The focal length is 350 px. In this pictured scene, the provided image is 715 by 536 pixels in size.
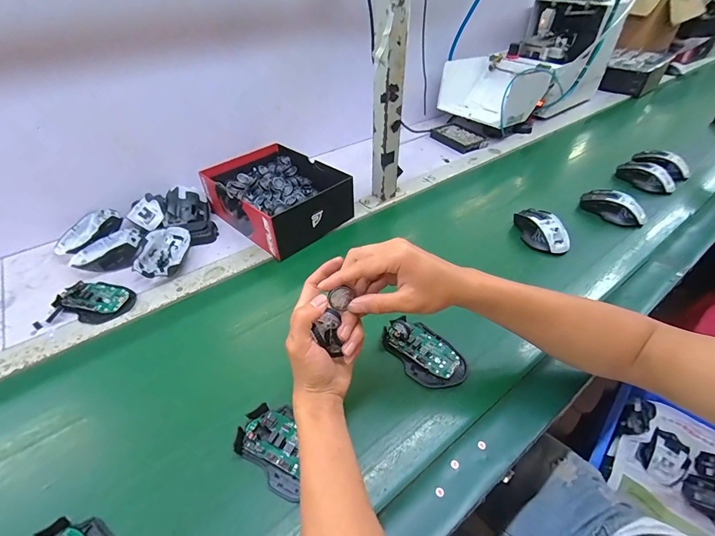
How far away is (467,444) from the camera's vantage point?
383 mm

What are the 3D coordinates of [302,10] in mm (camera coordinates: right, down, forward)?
(-105, -496, 682)

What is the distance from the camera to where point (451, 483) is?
1.168ft

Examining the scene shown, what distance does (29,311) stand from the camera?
0.531m

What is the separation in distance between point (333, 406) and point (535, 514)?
1.163 ft

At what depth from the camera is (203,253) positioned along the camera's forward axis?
63.4 cm

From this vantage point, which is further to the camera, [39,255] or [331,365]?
[39,255]

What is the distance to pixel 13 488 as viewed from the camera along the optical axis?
354mm

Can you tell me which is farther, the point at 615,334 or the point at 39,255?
the point at 39,255

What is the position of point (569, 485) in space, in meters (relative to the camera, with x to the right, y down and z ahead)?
(0.295, 0.303, 0.493)

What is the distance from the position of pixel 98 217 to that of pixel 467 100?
0.979 m

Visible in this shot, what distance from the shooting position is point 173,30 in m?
0.647

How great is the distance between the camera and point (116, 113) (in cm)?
68.7

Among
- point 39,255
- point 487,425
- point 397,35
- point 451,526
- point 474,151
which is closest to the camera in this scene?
point 451,526

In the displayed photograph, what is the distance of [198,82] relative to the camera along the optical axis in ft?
2.388

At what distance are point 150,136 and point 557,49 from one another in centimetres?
106.5

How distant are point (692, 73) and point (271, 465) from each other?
2.140 m

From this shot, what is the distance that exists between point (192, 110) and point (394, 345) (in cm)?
66.1

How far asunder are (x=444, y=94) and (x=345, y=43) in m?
0.387

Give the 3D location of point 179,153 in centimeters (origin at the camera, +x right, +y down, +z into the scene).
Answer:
(-39.3, -25.3, 78.3)

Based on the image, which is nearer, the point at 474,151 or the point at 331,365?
the point at 331,365

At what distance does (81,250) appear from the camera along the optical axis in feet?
1.989

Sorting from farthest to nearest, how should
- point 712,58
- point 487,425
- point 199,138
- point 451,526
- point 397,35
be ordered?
1. point 712,58
2. point 199,138
3. point 397,35
4. point 487,425
5. point 451,526
